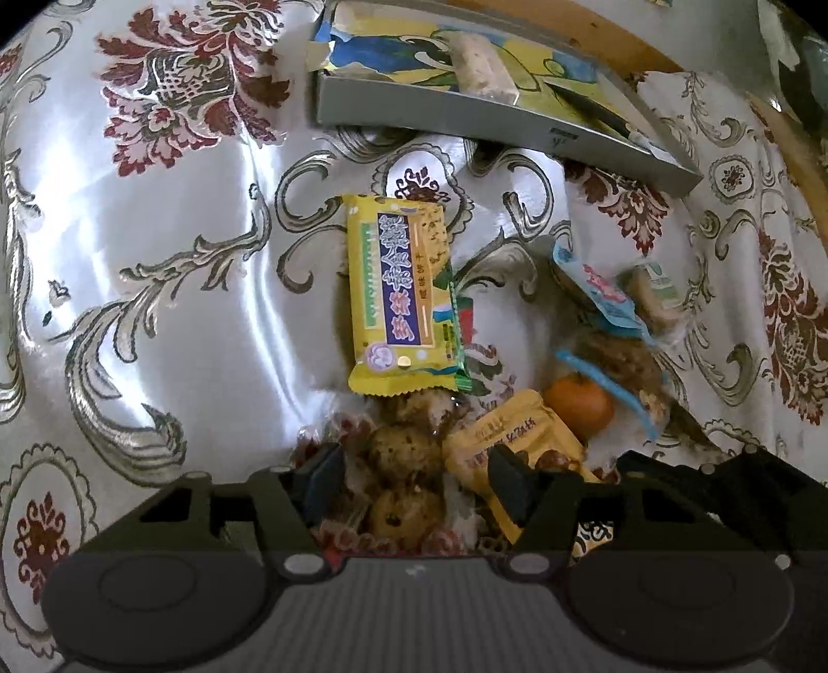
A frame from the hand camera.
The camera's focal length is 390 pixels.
> Would you mind estimating how wide the yellow biscuit pack at (403, 305) is?
5 centimetres
> Can you tell how far the yellow biscuit pack at (403, 305) is from the camera?
17 centimetres
> Depth estimate for the patterned cloth at (176, 321), please.
14 centimetres
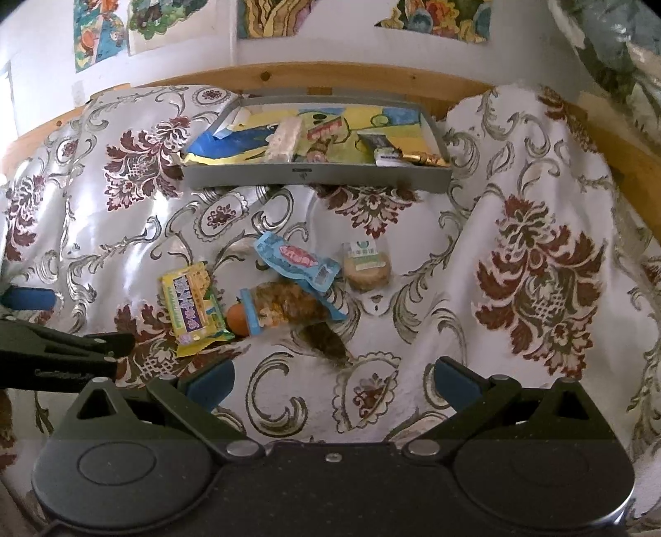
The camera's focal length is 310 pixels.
> Can you tell how far the blue-edged packet at (299, 265) is from the camera?
31 centimetres
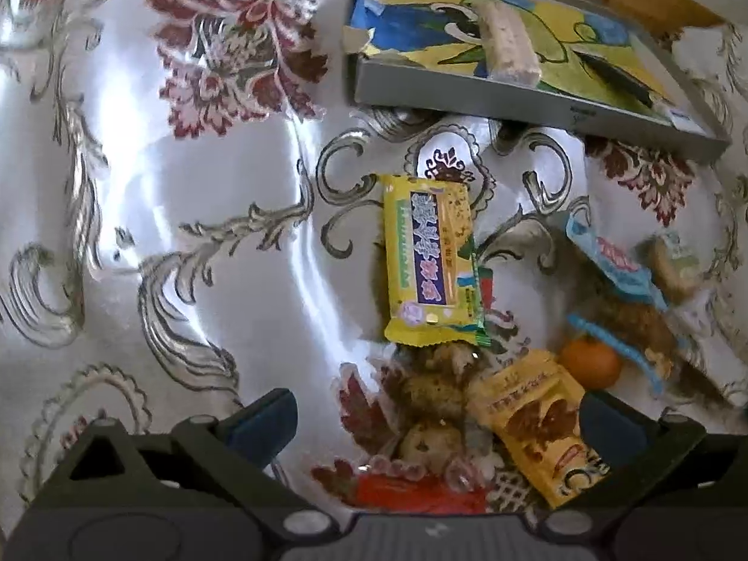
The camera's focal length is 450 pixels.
> Can you tell how far the yellow snack at (433, 281) is from the camera?
24 centimetres
